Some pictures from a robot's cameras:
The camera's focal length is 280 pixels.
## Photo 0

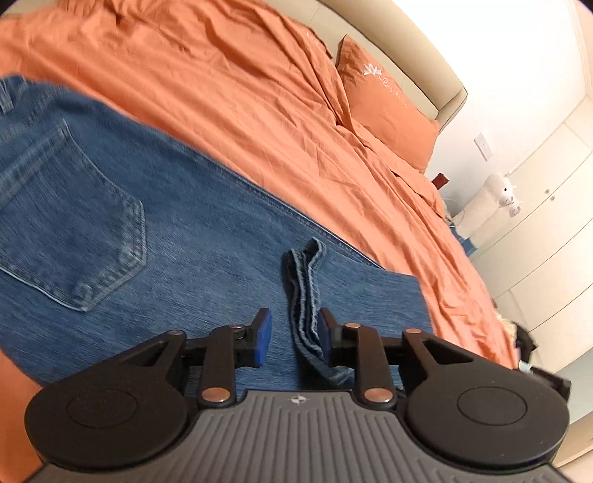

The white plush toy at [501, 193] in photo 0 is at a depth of one hundred forty-four centimetres.
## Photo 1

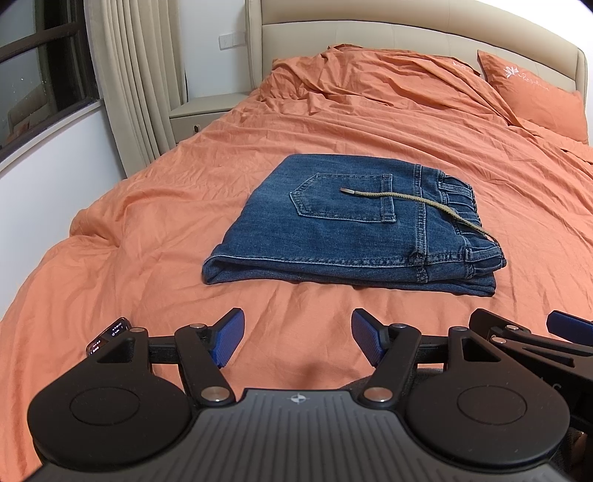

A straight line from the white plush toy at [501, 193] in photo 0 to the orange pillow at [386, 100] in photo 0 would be one hundred fourteen centimetres long.
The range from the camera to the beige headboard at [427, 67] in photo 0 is one hundred five centimetres.
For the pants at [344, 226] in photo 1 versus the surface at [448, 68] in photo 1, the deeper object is the surface at [448, 68] in photo 1.
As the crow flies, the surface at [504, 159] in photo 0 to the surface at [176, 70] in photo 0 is two hundred forty-two centimetres.
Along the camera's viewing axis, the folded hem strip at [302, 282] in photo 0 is twenty-seven centimetres out.
